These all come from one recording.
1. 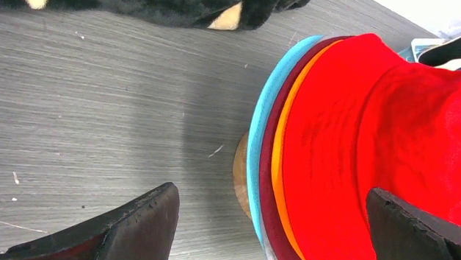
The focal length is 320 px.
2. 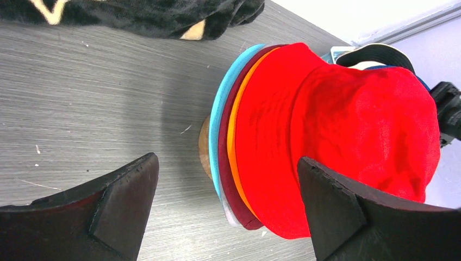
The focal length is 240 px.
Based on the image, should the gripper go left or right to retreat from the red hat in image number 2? Left.
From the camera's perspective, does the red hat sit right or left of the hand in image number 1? Right.
